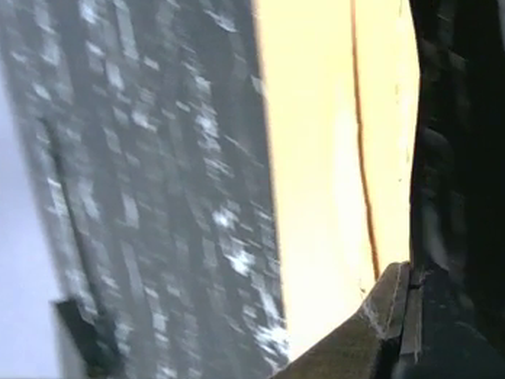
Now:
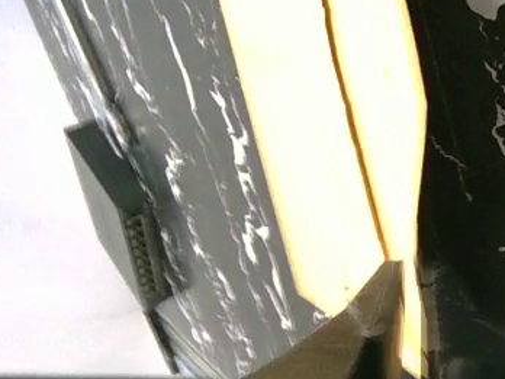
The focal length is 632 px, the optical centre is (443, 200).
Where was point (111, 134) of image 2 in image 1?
[83, 307]
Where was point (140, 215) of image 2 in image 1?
[96, 366]
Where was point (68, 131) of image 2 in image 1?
[53, 302]
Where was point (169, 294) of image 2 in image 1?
out of view
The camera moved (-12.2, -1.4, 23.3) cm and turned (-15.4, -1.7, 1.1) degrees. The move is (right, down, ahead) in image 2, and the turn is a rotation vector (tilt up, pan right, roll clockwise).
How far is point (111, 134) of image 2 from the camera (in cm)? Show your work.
Match in image 1: (83, 307)
Lens distortion: small
Corrected for the turn = (83, 307) rotated by (15.4, 1.7, -1.1) degrees = (111, 142)
Shift in y = 142 - 134 = 8 px, too small to triangulate
Depth ≈ 49.3 cm
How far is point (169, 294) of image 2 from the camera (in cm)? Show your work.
Match in image 1: out of view, so can't triangulate
Depth ≈ 59.9 cm
